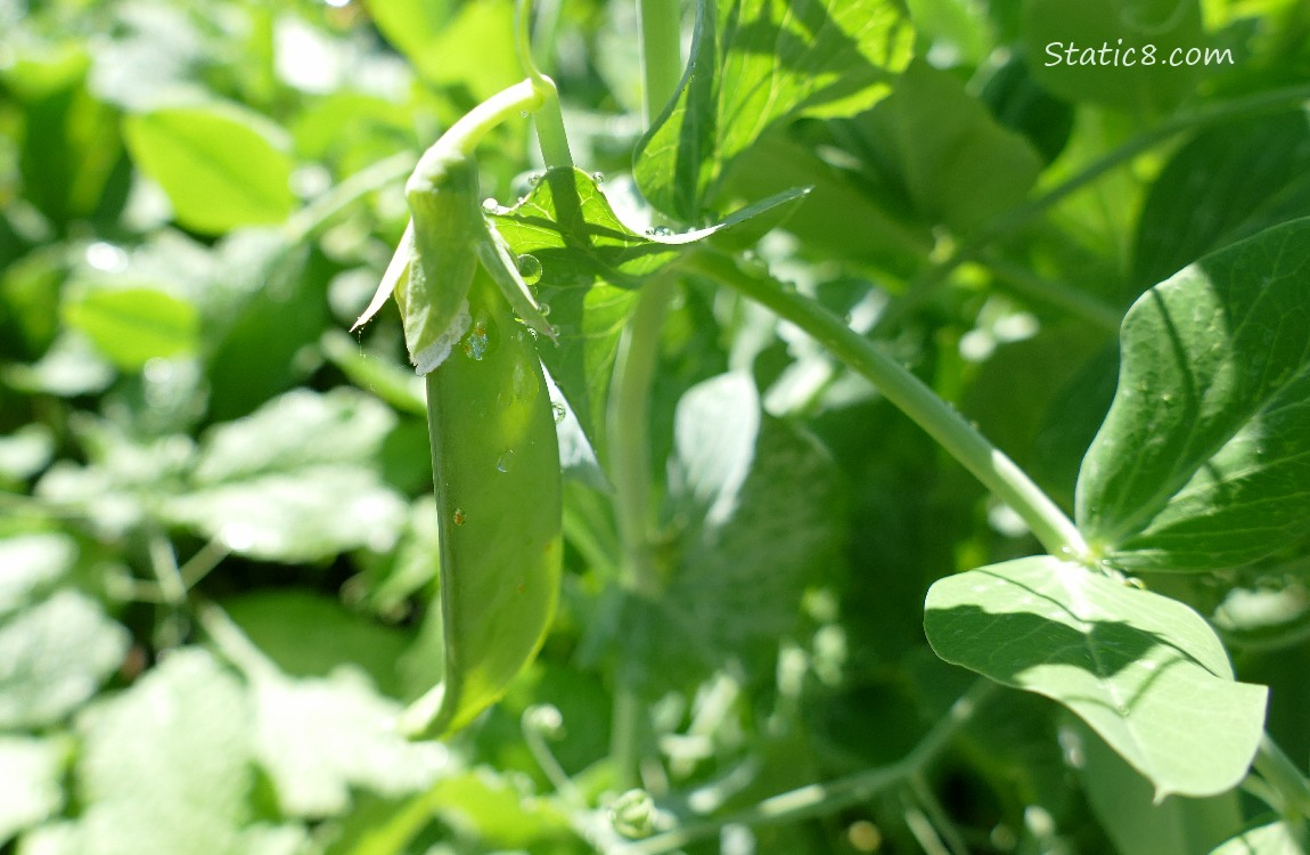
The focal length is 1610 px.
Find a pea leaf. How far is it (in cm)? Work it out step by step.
Position in the image: (1107, 666)
Edges: (940, 580), (1257, 744)
Span in pixels = √((1257 - 940)² + (744 - 580)²) = 357 px
Physical span ≈ 3.6 cm
Depth = focal length × physical span / span in pixels = 1610 × 3.6 / 357 = 16.2 cm
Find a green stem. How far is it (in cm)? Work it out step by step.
Position in the image: (907, 400)
Edges: (702, 251), (1088, 550)
Span in pixels = √((1088 - 702)² + (550 - 251)²) = 488 px
Physical span ≈ 5.6 cm
Depth = focal length × physical span / span in pixels = 1610 × 5.6 / 488 = 18.5 cm
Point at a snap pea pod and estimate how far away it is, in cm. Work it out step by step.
Position in the image: (490, 511)
Edges: (466, 723), (494, 282)
Span in pixels = √((494 - 466)² + (723 - 282)²) = 442 px
Physical span ≈ 4.7 cm
Depth = focal length × physical span / span in pixels = 1610 × 4.7 / 442 = 17.1 cm
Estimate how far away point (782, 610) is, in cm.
24.8
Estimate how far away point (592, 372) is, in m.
0.18
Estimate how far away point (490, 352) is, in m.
0.16
